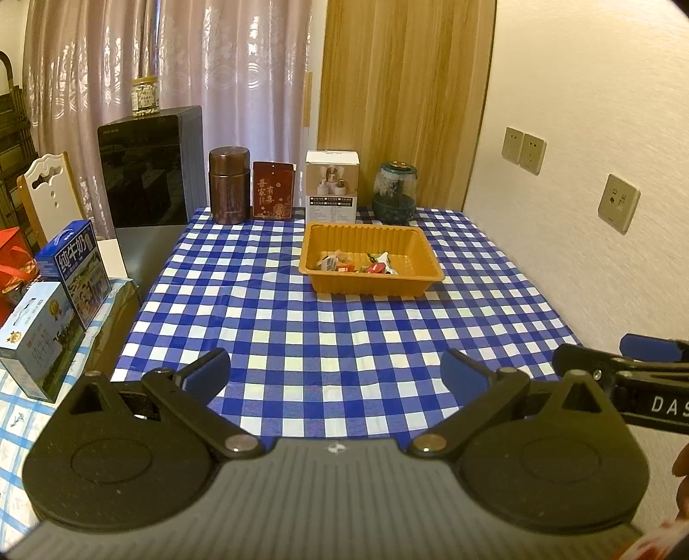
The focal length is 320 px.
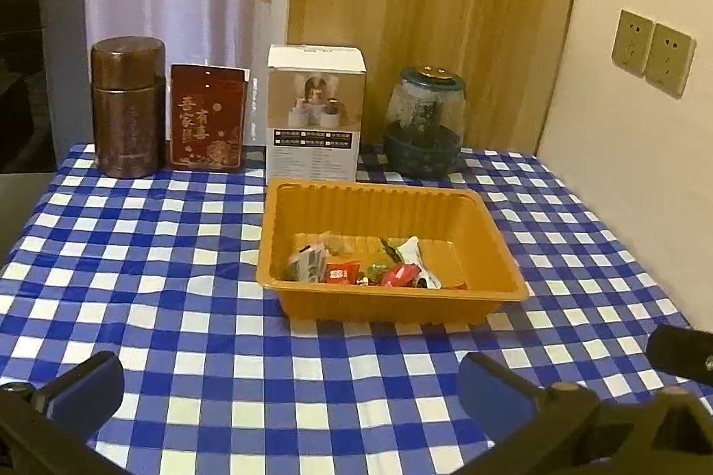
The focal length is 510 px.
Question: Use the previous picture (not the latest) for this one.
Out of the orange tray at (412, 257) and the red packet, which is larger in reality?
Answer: orange tray

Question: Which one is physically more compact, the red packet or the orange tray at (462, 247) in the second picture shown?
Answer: red packet

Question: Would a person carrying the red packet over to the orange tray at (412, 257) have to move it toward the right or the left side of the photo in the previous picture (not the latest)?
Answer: right

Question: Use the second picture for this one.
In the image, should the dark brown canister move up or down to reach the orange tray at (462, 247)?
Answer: down

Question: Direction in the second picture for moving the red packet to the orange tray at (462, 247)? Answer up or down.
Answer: down

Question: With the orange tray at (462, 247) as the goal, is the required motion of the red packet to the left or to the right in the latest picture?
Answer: right

